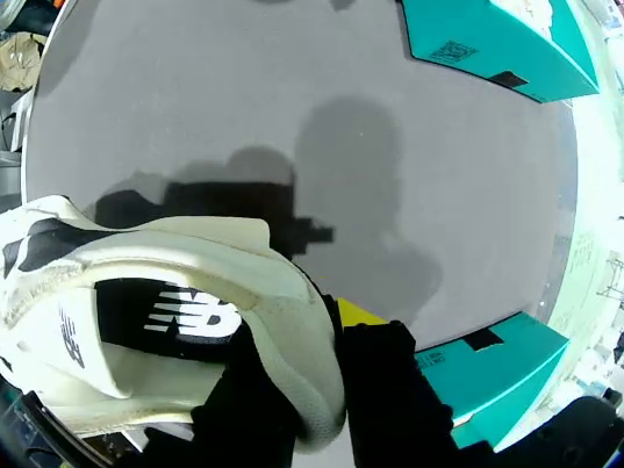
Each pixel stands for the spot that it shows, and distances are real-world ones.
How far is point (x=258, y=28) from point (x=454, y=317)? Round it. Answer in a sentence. From point (x=258, y=28) to point (x=454, y=317) it is 46 cm.
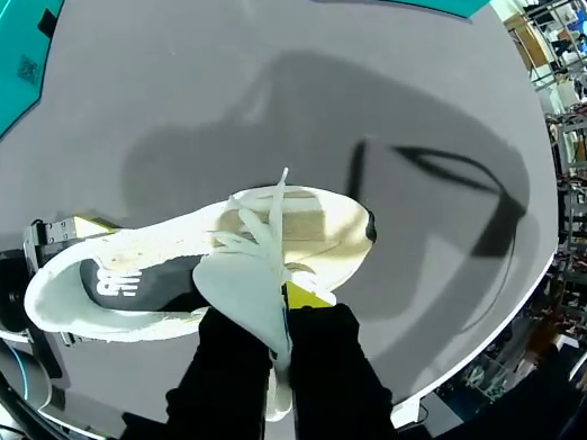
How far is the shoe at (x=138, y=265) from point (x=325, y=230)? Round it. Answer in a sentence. From the shoe at (x=138, y=265) to point (x=325, y=230) it is 16 cm.
